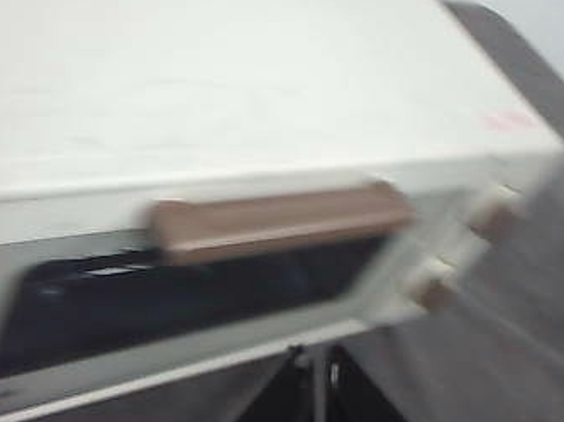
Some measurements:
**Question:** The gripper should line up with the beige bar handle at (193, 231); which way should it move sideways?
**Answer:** Left

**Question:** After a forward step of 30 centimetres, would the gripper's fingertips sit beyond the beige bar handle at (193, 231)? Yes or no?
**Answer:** Yes

